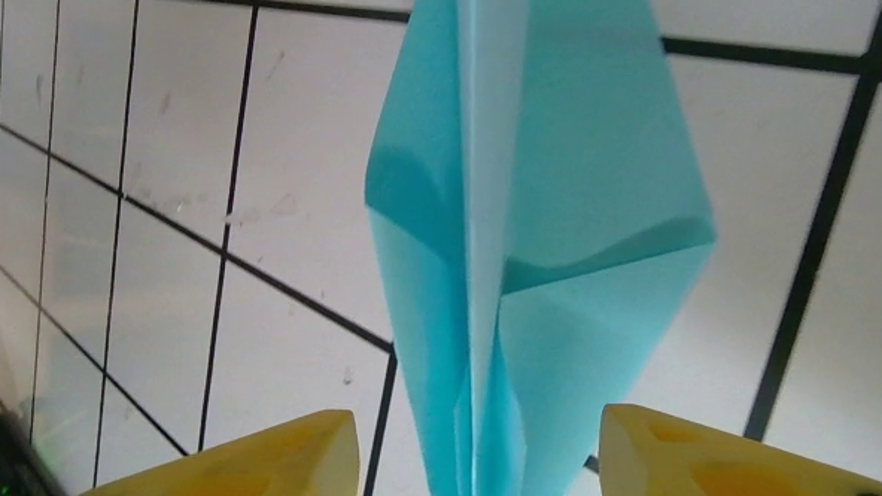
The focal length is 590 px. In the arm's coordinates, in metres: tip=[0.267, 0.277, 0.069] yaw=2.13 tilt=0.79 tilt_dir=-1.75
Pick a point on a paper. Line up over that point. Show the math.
Paper: at (538, 203)
Going straight down, the gripper lands at: (619, 371)
Gap right in the image ≈ -0.018 m
Gap up in the image ≈ 0.041 m
Image right, in the arm's axes = (cos(yaw), sin(yaw)) = (cos(2.13), sin(2.13)) = (-0.531, 0.848)
Image up, in the arm's axes = (-sin(yaw), cos(yaw)) = (-0.848, -0.531)
Move = gap right × image right + gap up × image up = -0.018 × (-0.531, 0.848) + 0.041 × (-0.848, -0.531) = (-0.025, -0.037) m
Target = tip + move = (0.267, 0.277) + (-0.025, -0.037) = (0.242, 0.240) m
Distance to move = √((-0.025)² + (-0.037)²) = 0.045 m
Already lined up (within 0.02 m)? 0.045 ≥ 0.02, so no
